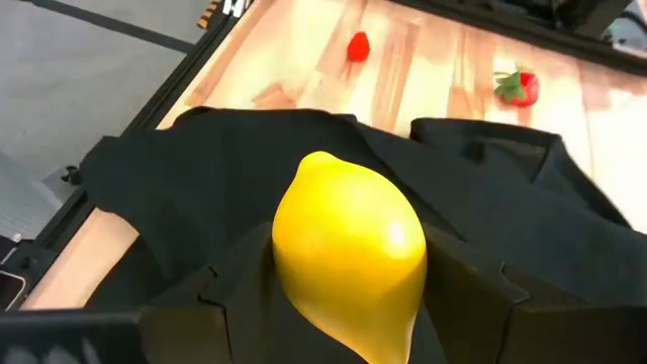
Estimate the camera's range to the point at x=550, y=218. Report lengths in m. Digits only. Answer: 0.229
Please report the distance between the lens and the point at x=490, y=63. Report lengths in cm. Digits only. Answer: 35.5
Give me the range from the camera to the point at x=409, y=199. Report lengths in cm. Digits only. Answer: 22.9
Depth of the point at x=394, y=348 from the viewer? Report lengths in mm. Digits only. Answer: 91
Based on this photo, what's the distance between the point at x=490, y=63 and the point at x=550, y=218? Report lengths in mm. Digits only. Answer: 200
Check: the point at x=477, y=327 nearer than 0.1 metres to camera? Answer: yep
